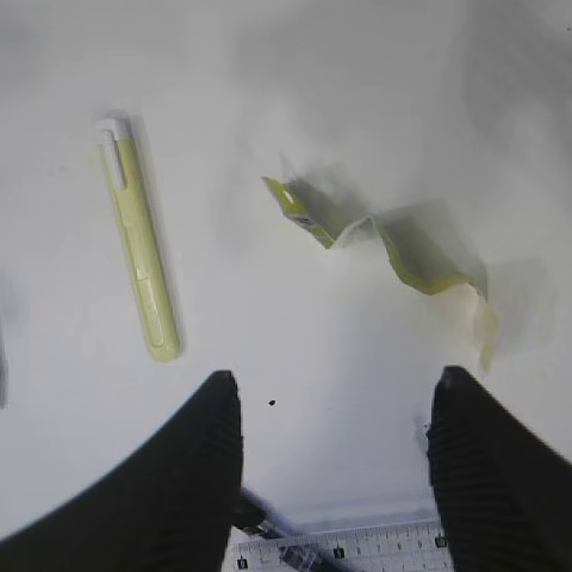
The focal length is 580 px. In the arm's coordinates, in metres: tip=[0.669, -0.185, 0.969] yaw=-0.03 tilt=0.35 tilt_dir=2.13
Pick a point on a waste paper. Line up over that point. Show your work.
Waste paper: pixel (383, 238)
Where the gripper would land: (392, 270)
Offset right in the image ~ -0.005 m
Offset up in the image ~ 0.015 m
Image right, in the arm's axes = (cos(yaw), sin(yaw)) = (cos(-0.03), sin(-0.03)) = (1.000, -0.030)
Image up, in the arm's axes = (-sin(yaw), cos(yaw)) = (0.030, 1.000)
Move = offset right * image right + offset up * image up = -0.005 * (1.000, -0.030) + 0.015 * (0.030, 1.000) = (-0.005, 0.015) m
Goal = tip + move = (0.669, -0.185) + (-0.005, 0.015) = (0.664, -0.170) m
Length of the move = sqrt((-0.005)**2 + 0.015**2) = 0.016 m
Lined up already (within 0.02 m)? 0.016 < 0.02, so yes
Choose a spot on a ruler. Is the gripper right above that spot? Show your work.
Ruler: pixel (347, 547)
Where the gripper would land: (392, 270)
Offset right in the image ~ -0.020 m
Offset up in the image ~ -0.136 m
Image right, in the arm's axes = (cos(yaw), sin(yaw)) = (cos(-0.03), sin(-0.03)) = (1.000, -0.030)
Image up, in the arm's axes = (-sin(yaw), cos(yaw)) = (0.030, 1.000)
Move = offset right * image right + offset up * image up = -0.020 * (1.000, -0.030) + (-0.136) * (0.030, 1.000) = (-0.024, -0.135) m
Goal = tip + move = (0.669, -0.185) + (-0.024, -0.135) = (0.645, -0.320) m
Length of the move = sqrt((-0.024)**2 + (-0.135)**2) = 0.137 m
Lined up (within 0.02 m)? 0.137 >= 0.02, so no
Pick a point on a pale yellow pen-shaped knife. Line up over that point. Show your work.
Pale yellow pen-shaped knife: pixel (138, 252)
Where the gripper would land: (392, 270)
Offset right in the image ~ -0.134 m
Offset up in the image ~ 0.006 m
Image right, in the arm's axes = (cos(yaw), sin(yaw)) = (cos(-0.03), sin(-0.03)) = (1.000, -0.030)
Image up, in the arm's axes = (-sin(yaw), cos(yaw)) = (0.030, 1.000)
Move = offset right * image right + offset up * image up = -0.134 * (1.000, -0.030) + 0.006 * (0.030, 1.000) = (-0.134, 0.010) m
Goal = tip + move = (0.669, -0.185) + (-0.134, 0.010) = (0.535, -0.175) m
Length of the move = sqrt((-0.134)**2 + 0.010**2) = 0.134 m
Lined up already (within 0.02 m)? 0.134 >= 0.02, so no
